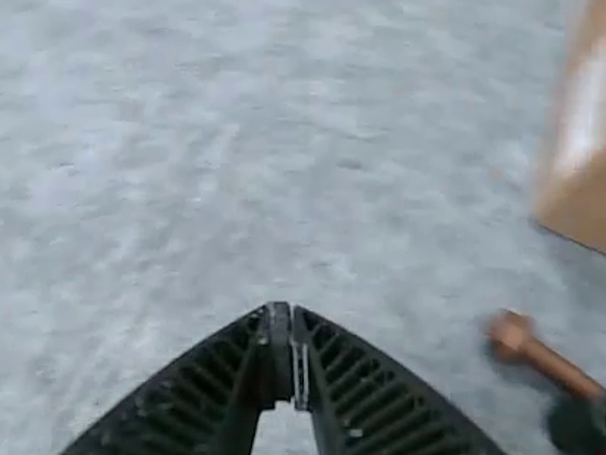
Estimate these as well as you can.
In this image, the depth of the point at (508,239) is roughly 254 millimeters.
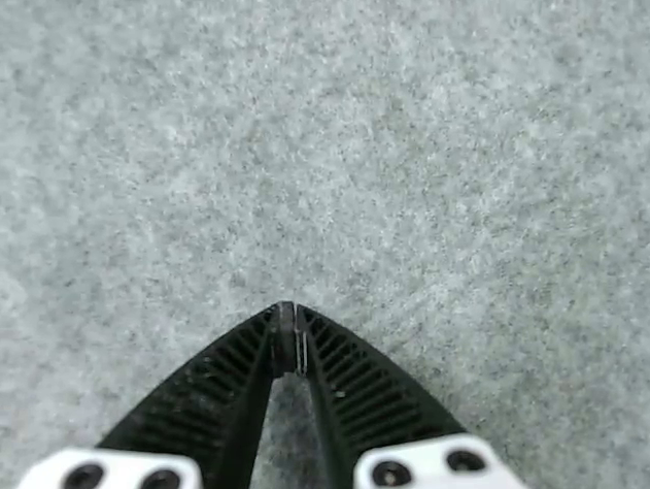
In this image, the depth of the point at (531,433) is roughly 140 millimeters.
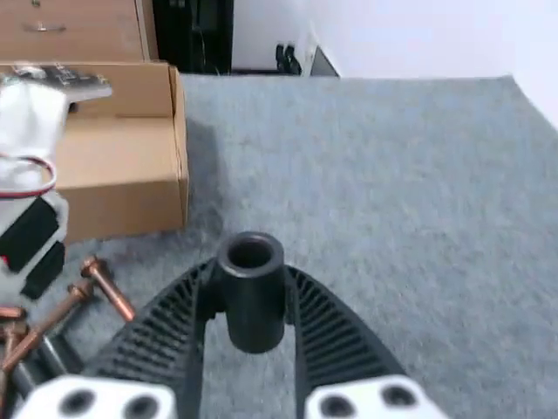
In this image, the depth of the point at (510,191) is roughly 416 millimeters.
